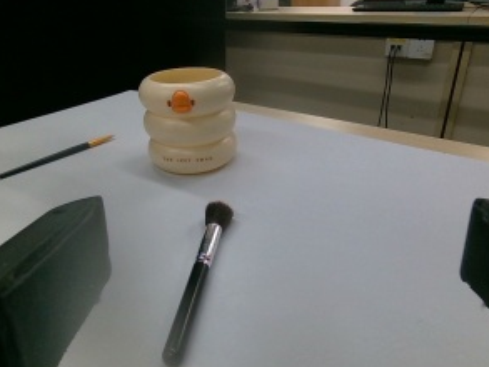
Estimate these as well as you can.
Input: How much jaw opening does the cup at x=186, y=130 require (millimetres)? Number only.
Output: 95
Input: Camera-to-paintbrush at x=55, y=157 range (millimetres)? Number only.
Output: 447
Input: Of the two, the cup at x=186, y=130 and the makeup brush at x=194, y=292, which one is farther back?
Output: cup
